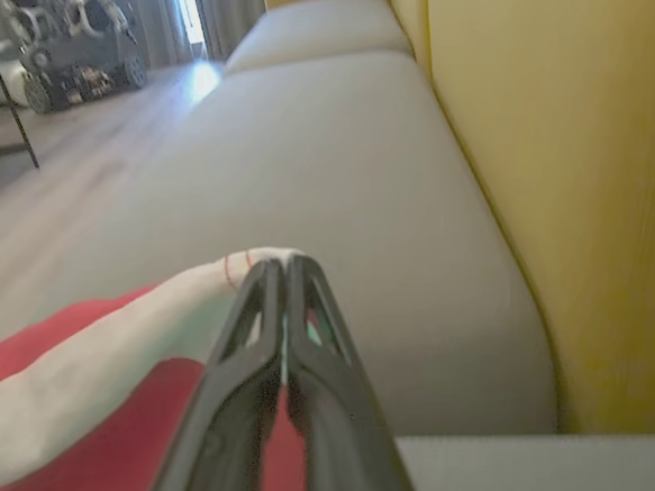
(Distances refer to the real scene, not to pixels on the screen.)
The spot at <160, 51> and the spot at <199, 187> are 123.3 in apart.
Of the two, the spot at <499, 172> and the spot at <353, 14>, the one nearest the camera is the spot at <499, 172>.
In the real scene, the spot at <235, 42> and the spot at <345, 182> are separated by 121.8 in, point to point.
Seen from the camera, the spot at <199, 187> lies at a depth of 31.2 in.
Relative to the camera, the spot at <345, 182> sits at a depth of 29.2 in.
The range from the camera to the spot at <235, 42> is 138.2 in.
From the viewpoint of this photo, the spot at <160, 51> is 139.2 in away.
